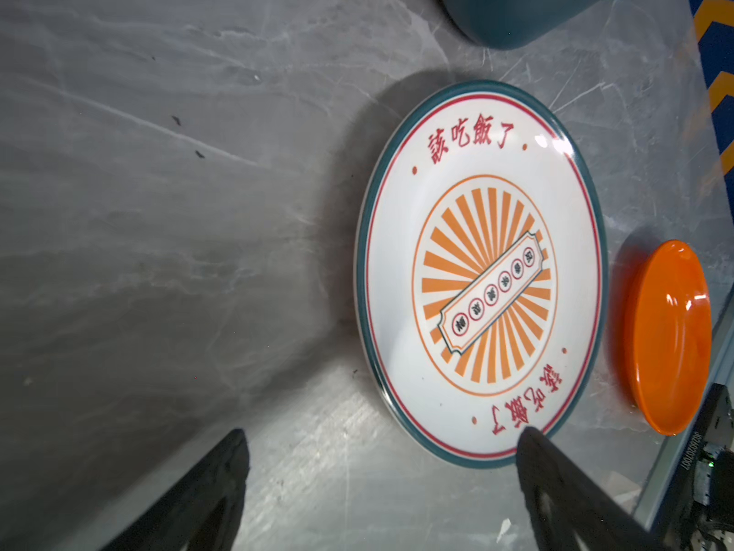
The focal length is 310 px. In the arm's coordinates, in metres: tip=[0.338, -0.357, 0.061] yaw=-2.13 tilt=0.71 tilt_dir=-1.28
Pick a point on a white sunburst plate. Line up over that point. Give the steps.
White sunburst plate: pixel (483, 253)
Spot straight below the gripper: (336, 400)
Error right in the image ≈ 0.083 m
Error up in the image ≈ 0.062 m
Image right, in the arm's axes = (cos(yaw), sin(yaw)) = (cos(-2.13), sin(-2.13)) = (-0.531, -0.848)
Image up, in the arm's axes = (-sin(yaw), cos(yaw)) = (0.848, -0.531)
Move = error right * image right + error up * image up = 0.083 * (-0.531, -0.848) + 0.062 * (0.848, -0.531) = (0.009, -0.103) m
New position = tip + move = (0.338, -0.357) + (0.009, -0.103) = (0.347, -0.460) m
Distance to move = sqrt(0.009^2 + (-0.103)^2) = 0.103 m
Lined up to begin with (within 0.02 m)? 0.103 >= 0.02, so no
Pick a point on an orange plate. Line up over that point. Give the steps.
Orange plate: pixel (669, 305)
Spot straight below the gripper: (336, 400)
Error right in the image ≈ 0.315 m
Error up in the image ≈ 0.027 m
Image right, in the arm's axes = (cos(yaw), sin(yaw)) = (cos(-2.13), sin(-2.13)) = (-0.531, -0.848)
Image up, in the arm's axes = (-sin(yaw), cos(yaw)) = (0.848, -0.531)
Move = error right * image right + error up * image up = 0.315 * (-0.531, -0.848) + 0.027 * (0.848, -0.531) = (-0.144, -0.281) m
New position = tip + move = (0.338, -0.357) + (-0.144, -0.281) = (0.194, -0.638) m
Distance to move = sqrt((-0.144)^2 + (-0.281)^2) = 0.316 m
Lined up to begin with (within 0.02 m)? 0.316 >= 0.02, so no
